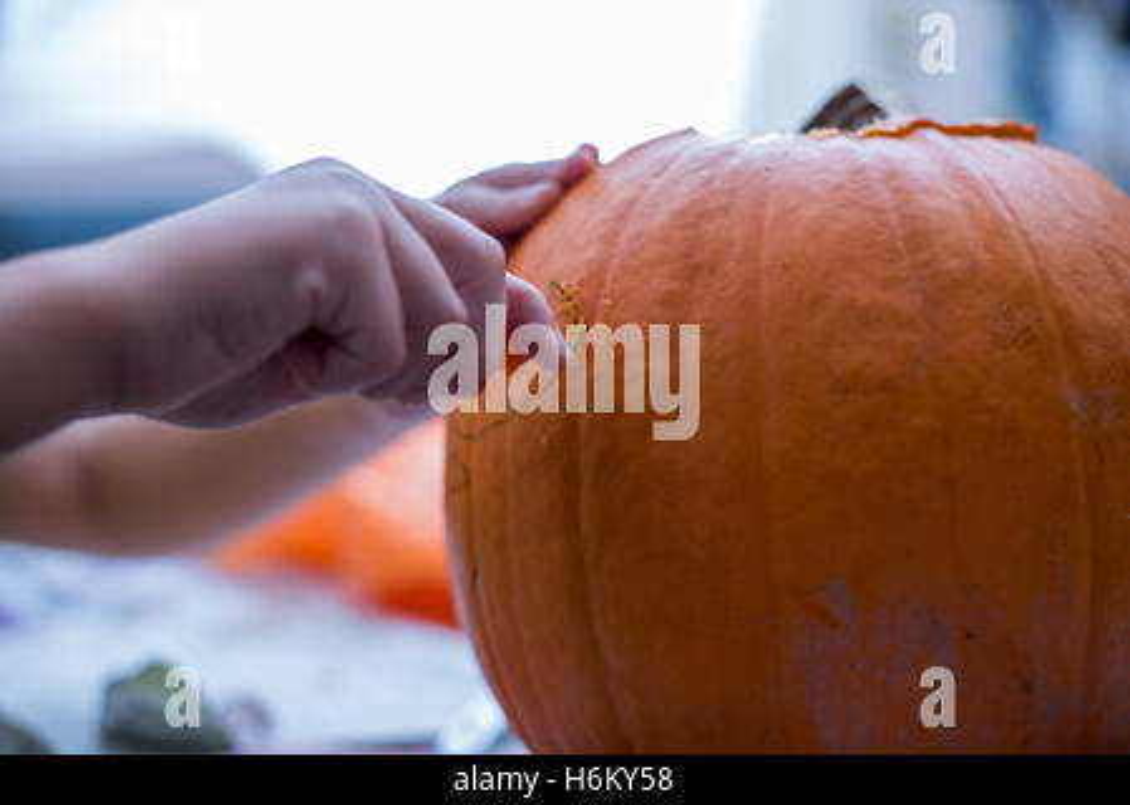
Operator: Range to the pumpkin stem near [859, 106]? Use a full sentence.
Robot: Seen from the camera, the pumpkin stem near [859, 106] lies at a depth of 60.2 cm.
